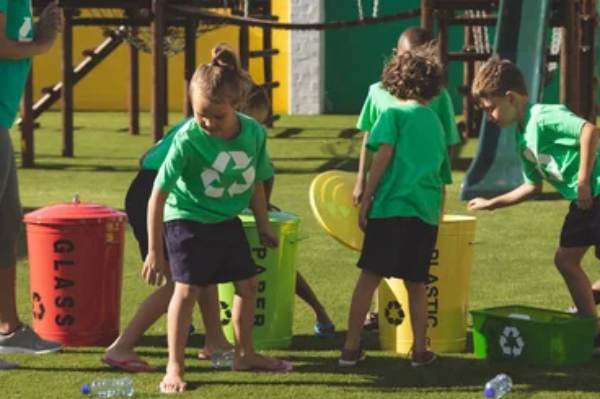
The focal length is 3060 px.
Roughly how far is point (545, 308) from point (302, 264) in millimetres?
3490

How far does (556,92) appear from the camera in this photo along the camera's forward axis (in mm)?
42142

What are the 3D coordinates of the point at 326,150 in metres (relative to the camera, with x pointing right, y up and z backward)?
(0.28, 0.51, -31.92)

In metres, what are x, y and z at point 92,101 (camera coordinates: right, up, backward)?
(-3.14, 1.48, -46.24)

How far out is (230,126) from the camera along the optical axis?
11.0 meters

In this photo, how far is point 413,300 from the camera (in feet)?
38.8

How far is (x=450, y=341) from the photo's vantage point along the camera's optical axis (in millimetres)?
12460

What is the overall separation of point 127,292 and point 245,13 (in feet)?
48.5

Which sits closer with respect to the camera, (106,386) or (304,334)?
(106,386)

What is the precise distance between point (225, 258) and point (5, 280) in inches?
48.6

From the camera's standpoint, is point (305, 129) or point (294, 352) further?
point (305, 129)

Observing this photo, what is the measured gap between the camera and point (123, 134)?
35931mm

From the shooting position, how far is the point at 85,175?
26.7 meters

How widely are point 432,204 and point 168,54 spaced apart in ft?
70.8

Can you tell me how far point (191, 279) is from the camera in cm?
1104

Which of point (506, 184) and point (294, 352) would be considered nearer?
point (294, 352)

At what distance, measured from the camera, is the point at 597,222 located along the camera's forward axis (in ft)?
40.1

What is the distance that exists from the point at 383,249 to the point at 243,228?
1.81 feet

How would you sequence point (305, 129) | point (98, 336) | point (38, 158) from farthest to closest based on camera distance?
point (305, 129)
point (38, 158)
point (98, 336)

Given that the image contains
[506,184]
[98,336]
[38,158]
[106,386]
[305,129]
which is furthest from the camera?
[305,129]

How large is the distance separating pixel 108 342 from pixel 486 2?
14.6m

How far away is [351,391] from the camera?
1080 cm

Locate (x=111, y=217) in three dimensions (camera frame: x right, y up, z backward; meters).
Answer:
(-0.78, -0.07, -12.65)
